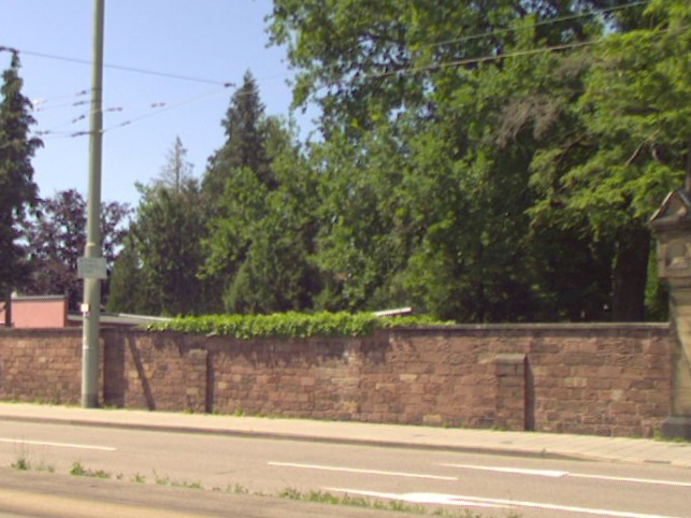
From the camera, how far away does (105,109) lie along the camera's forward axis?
25926 mm

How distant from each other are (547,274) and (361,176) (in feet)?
80.8

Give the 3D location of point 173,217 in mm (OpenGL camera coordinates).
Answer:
(-7388, 1765, -45803)

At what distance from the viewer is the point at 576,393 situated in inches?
793

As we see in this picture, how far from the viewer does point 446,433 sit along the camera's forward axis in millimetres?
19574

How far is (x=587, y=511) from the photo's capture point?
1182 cm

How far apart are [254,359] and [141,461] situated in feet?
26.4

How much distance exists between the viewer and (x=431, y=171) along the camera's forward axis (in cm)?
2658

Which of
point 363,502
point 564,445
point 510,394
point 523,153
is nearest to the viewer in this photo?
point 363,502

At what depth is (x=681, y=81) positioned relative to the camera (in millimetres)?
18889

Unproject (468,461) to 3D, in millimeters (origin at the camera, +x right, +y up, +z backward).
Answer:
(1702, -2855, -16063)

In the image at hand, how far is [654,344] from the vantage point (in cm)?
1958

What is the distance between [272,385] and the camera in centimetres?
2330

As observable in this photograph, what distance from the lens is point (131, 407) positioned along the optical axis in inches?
994

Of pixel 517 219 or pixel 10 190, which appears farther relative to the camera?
pixel 10 190

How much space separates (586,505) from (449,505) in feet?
5.10

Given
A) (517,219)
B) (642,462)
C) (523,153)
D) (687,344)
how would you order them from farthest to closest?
(523,153) > (517,219) > (687,344) > (642,462)

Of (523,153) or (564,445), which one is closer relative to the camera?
(564,445)

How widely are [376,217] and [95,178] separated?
7082mm

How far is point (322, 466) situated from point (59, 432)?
7010 mm

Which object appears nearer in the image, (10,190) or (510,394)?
(510,394)

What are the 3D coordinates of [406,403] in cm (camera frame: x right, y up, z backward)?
(114, -278, -2173)

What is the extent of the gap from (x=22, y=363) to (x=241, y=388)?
719 centimetres
